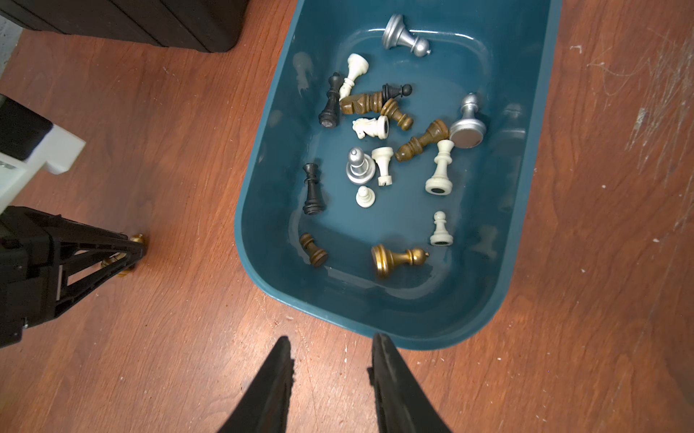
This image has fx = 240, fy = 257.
In camera coordinates, the surface at x=351, y=187 has a depth of 213 mm.
The depth of the teal plastic storage box seen at x=250, y=239 is 165 mm.
Taking depth into account, the surface at x=85, y=300 and the surface at x=249, y=366 are 207 mm apart.
The depth of the surface at x=85, y=300 is 264 mm.
The surface at x=115, y=122 appears at a camera distance of 296 mm.
